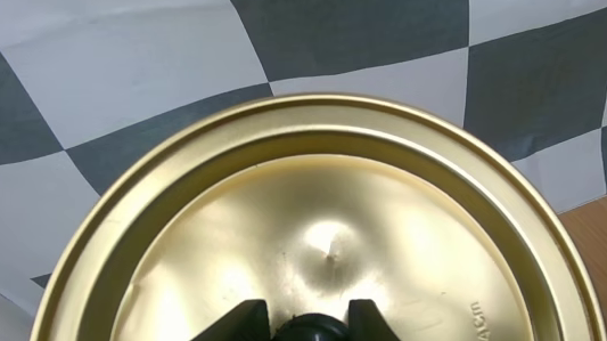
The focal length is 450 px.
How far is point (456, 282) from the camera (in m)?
0.143
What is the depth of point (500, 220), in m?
0.138
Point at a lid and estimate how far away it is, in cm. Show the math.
Position in the image: (311, 203)
Endpoints: (71, 242), (597, 302)
Size in the image = sqrt((597 - 71)**2 + (302 - 242)**2) = 529 px
True size ~ 15.8 cm
Distance = focal length * true size / size in the image = 450 * 15.8 / 529 = 13.4 cm
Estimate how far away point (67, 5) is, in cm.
27.5
